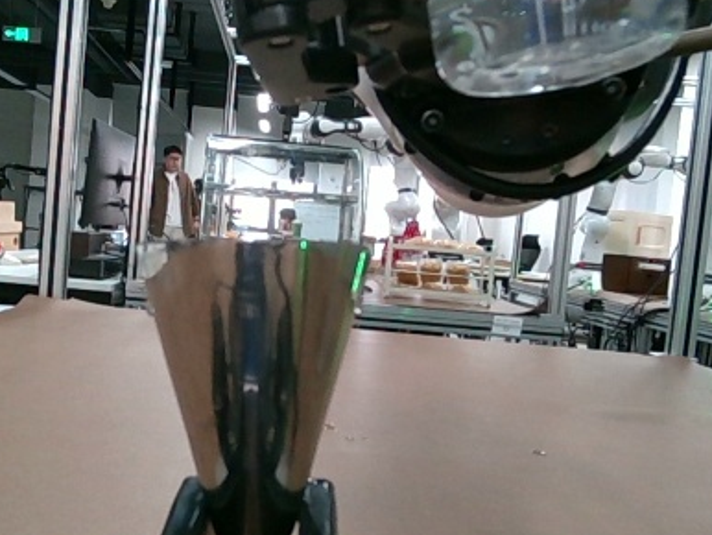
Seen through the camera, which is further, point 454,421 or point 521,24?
point 454,421

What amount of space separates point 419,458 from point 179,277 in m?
0.48

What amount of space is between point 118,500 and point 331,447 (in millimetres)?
197

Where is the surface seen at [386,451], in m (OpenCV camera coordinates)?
(0.024, 0.148, 0.576)

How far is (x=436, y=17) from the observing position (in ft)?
0.66

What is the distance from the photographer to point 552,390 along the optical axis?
0.92 meters

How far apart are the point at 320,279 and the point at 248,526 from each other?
48 millimetres

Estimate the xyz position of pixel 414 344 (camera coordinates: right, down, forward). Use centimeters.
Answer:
(9.6, 12.9, 121.7)

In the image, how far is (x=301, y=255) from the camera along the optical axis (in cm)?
11.6

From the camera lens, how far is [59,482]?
42.9 cm

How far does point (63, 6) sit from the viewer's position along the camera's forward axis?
1211 mm

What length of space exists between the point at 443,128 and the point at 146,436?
0.39 meters

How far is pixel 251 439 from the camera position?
0.12 m

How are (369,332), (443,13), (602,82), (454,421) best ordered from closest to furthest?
(443,13) < (602,82) < (454,421) < (369,332)

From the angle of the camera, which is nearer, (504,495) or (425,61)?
(425,61)

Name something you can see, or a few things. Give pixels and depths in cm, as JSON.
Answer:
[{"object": "jigger", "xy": [253, 353], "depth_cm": 11.7}]

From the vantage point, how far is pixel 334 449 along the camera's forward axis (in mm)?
567

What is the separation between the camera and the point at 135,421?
0.58 metres
